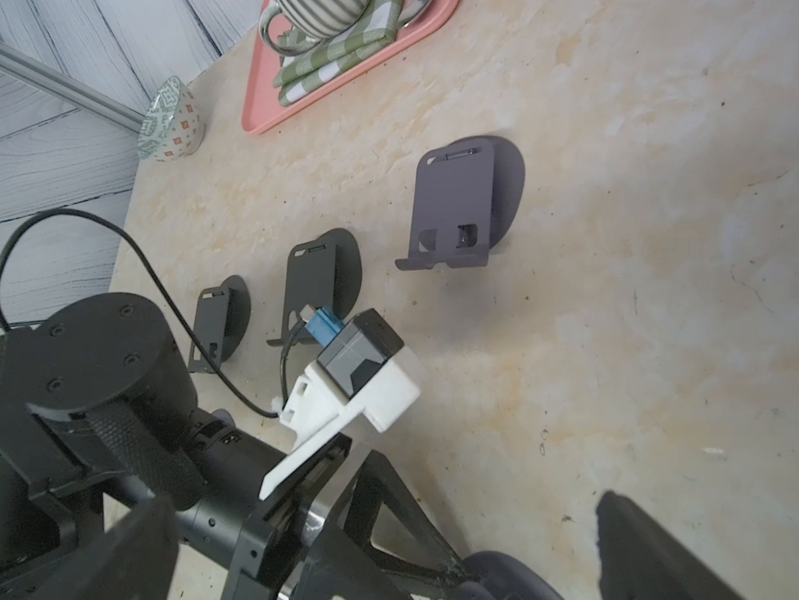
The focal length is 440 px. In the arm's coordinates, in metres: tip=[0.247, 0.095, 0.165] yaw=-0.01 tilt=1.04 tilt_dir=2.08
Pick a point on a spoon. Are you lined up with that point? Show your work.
Spoon: pixel (419, 6)
Spot straight below the gripper: (604, 479)
Gap right in the picture ~ -0.085 m
Gap up in the picture ~ 0.329 m
Picture right, in the arm's axes = (cos(yaw), sin(yaw)) = (cos(-0.01), sin(-0.01)) = (1.000, -0.010)
Picture up, in the arm's axes = (-sin(yaw), cos(yaw)) = (0.010, 1.000)
Move = gap right * picture right + gap up * picture up = -0.085 * (1.000, -0.010) + 0.329 * (0.010, 1.000) = (-0.082, 0.330) m
Goal = tip + move = (0.247, 0.095) + (-0.082, 0.330) = (0.165, 0.425) m
Distance to move = sqrt((-0.082)**2 + 0.330**2) = 0.340 m
Lined up (within 0.02 m)? 0.340 >= 0.02, so no
